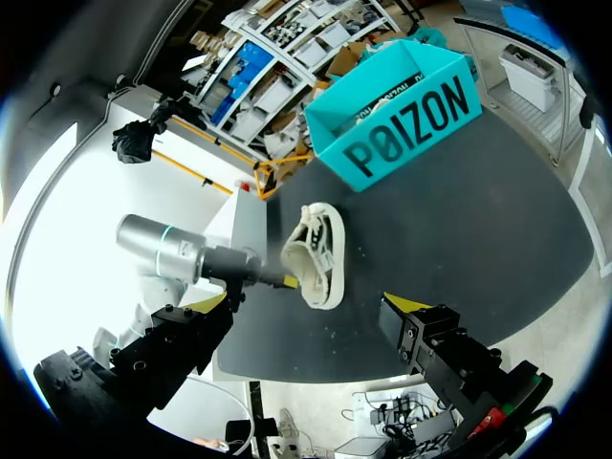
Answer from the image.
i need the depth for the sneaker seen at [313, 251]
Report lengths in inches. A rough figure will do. 15
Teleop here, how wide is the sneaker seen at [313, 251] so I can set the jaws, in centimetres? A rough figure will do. 14
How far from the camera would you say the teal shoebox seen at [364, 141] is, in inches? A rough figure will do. 14
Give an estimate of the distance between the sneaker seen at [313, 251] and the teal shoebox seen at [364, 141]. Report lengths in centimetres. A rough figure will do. 24
